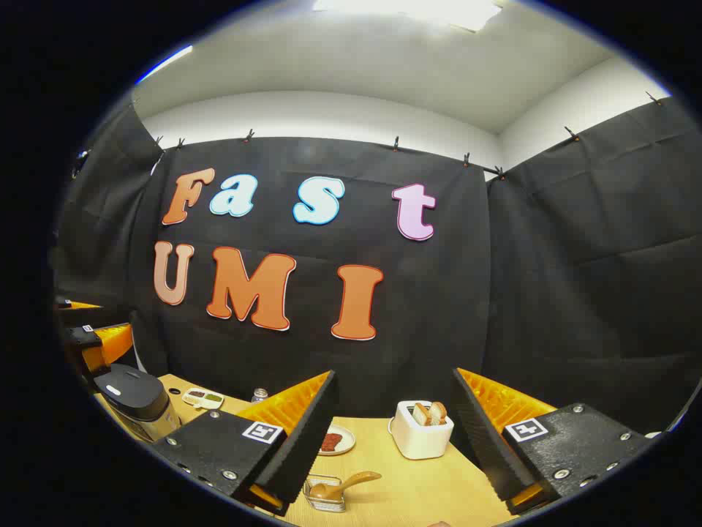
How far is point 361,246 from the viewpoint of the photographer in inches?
34.82

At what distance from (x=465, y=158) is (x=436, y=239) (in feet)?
2.29

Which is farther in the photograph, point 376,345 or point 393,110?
point 393,110

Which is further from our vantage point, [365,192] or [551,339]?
[365,192]

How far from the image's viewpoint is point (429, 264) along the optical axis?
884 mm

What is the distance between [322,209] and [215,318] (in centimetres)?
65.7

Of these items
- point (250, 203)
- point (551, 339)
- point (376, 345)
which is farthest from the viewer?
point (250, 203)

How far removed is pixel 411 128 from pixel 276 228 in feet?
4.57

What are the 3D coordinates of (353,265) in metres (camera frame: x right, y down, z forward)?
(0.009, 0.008, 0.865)

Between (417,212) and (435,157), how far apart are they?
41.9 cm

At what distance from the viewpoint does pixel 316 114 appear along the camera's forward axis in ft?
4.45

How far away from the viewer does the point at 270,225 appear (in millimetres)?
881

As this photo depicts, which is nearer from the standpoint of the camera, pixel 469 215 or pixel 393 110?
pixel 469 215

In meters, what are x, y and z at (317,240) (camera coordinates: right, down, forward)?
(-0.127, -0.098, 0.879)

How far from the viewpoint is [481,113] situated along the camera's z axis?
150.9 centimetres

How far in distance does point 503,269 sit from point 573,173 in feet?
1.91

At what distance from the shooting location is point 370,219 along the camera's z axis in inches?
35.95

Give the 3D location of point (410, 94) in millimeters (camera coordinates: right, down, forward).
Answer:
(426, -1719, 1517)

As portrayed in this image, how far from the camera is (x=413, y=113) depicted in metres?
1.56

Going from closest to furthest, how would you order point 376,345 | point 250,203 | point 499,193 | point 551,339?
1. point 551,339
2. point 376,345
3. point 250,203
4. point 499,193

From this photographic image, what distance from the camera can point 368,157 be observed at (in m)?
0.99

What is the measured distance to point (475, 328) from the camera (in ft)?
2.69

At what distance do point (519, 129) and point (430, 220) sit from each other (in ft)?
5.48
